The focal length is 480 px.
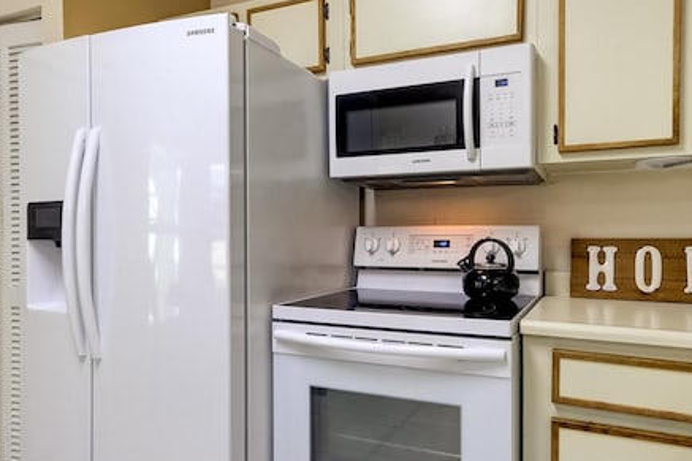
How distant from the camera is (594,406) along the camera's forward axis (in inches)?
44.4

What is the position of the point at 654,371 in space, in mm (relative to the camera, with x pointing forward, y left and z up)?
(1062, -745, -340)

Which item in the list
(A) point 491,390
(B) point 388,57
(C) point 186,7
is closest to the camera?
(A) point 491,390

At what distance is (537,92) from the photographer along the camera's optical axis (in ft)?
4.86

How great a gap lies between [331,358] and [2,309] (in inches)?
63.6

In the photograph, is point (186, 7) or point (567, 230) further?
point (186, 7)

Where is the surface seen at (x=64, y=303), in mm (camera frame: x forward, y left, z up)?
(1717, 918, -242)

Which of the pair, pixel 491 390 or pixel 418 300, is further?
pixel 418 300

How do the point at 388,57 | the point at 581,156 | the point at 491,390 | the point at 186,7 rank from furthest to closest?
1. the point at 186,7
2. the point at 388,57
3. the point at 581,156
4. the point at 491,390

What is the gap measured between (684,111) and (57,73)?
1.94m

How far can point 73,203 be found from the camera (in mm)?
1561

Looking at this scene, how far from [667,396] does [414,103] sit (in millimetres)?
1153

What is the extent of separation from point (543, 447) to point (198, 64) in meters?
1.41

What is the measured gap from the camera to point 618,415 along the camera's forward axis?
1.11 metres

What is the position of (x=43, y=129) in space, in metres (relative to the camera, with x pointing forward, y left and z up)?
(1.70, 0.97, 0.33)

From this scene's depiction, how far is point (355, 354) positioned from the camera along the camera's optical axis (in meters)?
1.39

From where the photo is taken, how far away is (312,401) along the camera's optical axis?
1.48m

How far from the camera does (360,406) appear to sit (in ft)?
4.79

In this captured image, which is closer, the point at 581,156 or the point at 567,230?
the point at 581,156

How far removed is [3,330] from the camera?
7.33 feet

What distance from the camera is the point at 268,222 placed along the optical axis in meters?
1.50

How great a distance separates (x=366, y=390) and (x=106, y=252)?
0.88 m

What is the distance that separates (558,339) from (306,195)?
3.14 ft
